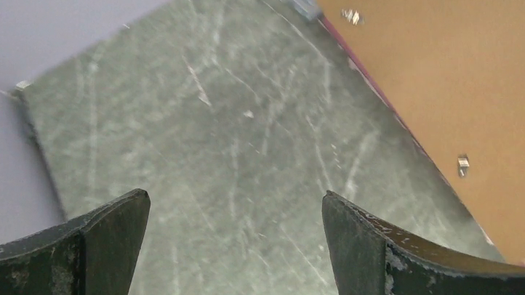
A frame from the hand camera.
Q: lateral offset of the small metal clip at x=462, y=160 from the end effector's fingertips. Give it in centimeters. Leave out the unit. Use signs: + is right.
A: +21.6
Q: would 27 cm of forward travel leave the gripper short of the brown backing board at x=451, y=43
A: no
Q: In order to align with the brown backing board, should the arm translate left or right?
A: right
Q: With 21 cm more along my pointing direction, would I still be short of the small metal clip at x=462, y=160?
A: no
